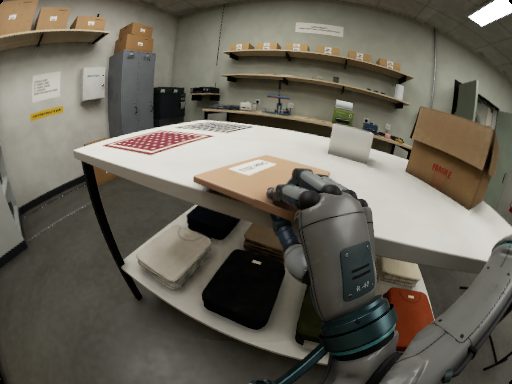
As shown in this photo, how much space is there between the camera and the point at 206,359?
62.1 cm

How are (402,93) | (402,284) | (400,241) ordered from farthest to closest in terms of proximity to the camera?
1. (402,93)
2. (402,284)
3. (400,241)

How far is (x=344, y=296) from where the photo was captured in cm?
10.9

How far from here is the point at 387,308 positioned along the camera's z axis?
9.7cm

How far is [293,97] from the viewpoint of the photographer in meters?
2.522

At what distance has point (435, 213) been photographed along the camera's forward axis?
26.5cm

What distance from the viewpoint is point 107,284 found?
0.851 metres

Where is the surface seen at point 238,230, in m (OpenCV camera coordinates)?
(-0.100, 0.221, 1.078)

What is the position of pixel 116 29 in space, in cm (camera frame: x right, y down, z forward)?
(-209.2, -243.7, 155.5)

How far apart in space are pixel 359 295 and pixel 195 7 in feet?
13.655

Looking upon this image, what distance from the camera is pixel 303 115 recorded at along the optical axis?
2579mm

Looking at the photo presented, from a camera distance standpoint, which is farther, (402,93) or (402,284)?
(402,93)

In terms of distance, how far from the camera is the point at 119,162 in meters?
0.349

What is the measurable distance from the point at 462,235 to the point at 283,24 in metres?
3.195

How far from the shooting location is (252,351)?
0.688 metres

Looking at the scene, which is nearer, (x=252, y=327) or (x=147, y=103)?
(x=252, y=327)

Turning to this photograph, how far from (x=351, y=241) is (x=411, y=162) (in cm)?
61.8

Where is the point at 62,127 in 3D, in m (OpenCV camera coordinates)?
(-2.525, -0.842, 1.468)

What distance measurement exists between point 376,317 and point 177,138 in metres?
0.655

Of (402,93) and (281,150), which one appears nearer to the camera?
(281,150)

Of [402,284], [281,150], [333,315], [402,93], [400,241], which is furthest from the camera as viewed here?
[402,93]

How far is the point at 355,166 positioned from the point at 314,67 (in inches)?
98.39

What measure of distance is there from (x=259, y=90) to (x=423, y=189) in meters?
2.774
